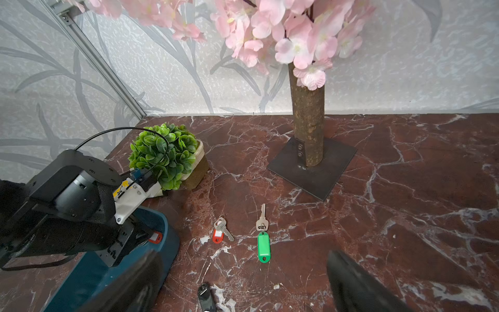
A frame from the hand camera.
[request] if the red tag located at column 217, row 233 stays where it is, does the gripper have to go left to line up with it?
[A] No [B] Yes
[reply] [B] Yes
[request] to avoid bumping into the green-tagged key, should the gripper go left or right?
[A] left [B] right
[reply] [A] left
